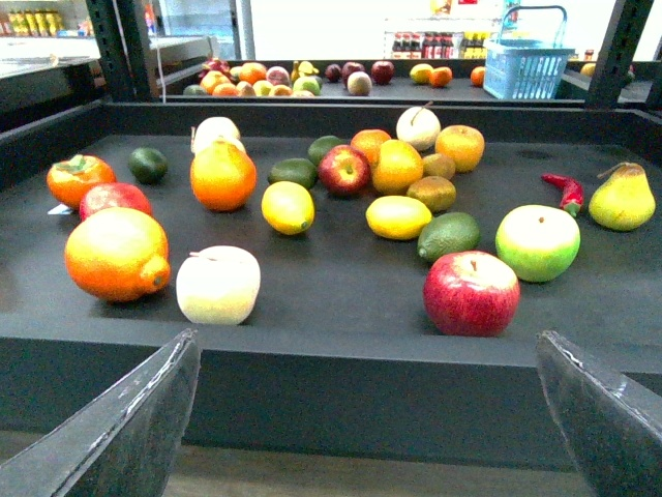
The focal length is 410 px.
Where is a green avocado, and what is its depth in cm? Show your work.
Pixel: (448, 235)
Edge pixels: (417, 245), (477, 224)
Apparent span = sqrt((477 - 417)^2 + (245 - 224)^2) = 64 px
Physical span ≈ 7.8 cm
Distance = focal length * physical span / apparent span = 410 * 7.8 / 64 = 50.0 cm
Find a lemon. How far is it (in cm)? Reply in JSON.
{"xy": [398, 217], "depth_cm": 52.3}
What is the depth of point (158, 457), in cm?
8.1
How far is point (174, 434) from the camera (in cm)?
8.7
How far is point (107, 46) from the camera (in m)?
1.019
